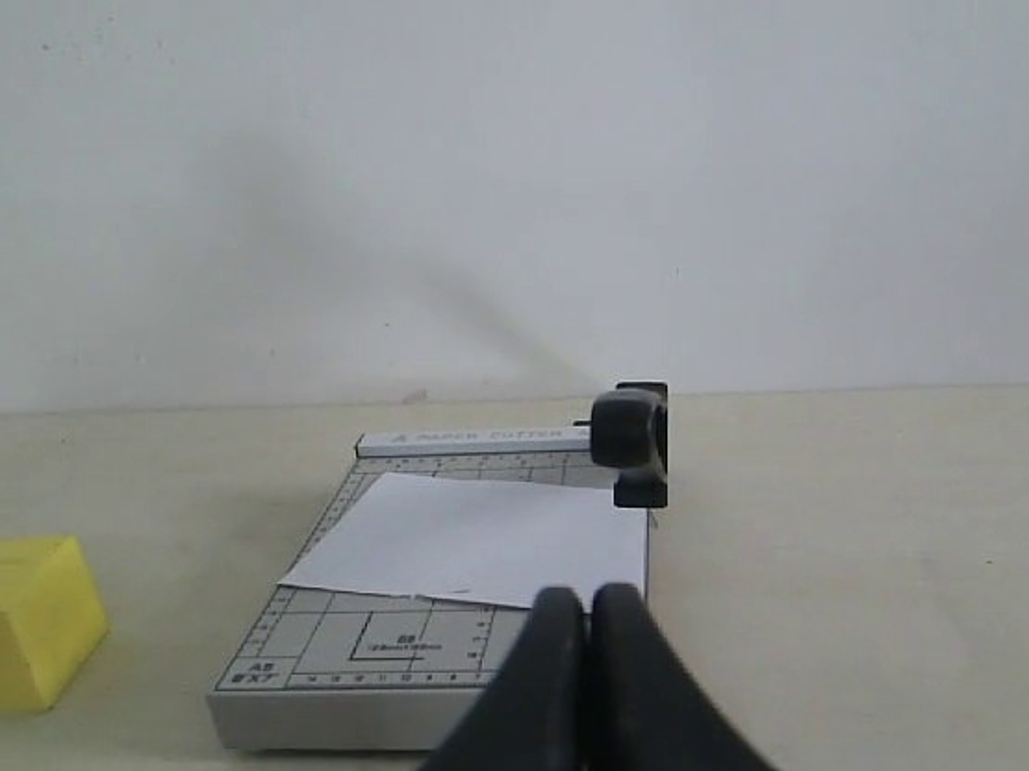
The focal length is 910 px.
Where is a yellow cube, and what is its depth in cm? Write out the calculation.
Pixel: (50, 610)
Edge pixels: (53, 538), (53, 705)
Apparent size = 705 − 538 = 167 px
Actual size ≈ 8.2 cm
Distance = focal length × actual size / apparent size = 910 × 8.2 / 167 = 44.7 cm
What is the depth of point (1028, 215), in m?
0.630
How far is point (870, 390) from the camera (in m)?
0.696
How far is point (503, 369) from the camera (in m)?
0.726
